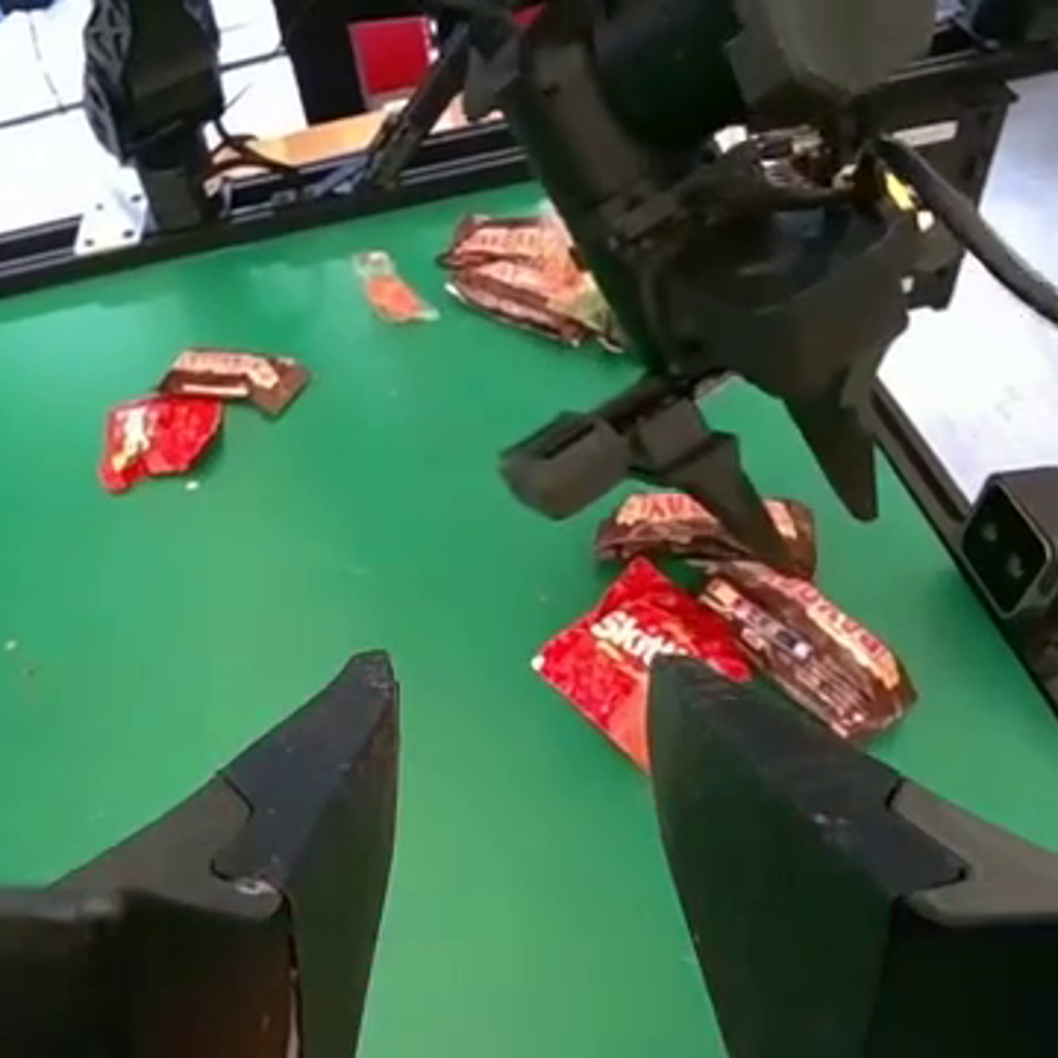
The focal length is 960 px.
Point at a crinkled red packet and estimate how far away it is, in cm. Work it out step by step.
Position in the image: (648, 621)
Opposite edges: (588, 717), (702, 606)
Span in pixels = sqrt((702 - 588)**2 + (717 - 606)**2) = 159 px
Physical span ~ 6.7 cm
Distance from the camera = focal length * physical span / span in pixels = 960 * 6.7 / 159 = 40.5 cm
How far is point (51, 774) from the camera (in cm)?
41.1
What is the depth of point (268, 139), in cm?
78.3
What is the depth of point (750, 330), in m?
0.283
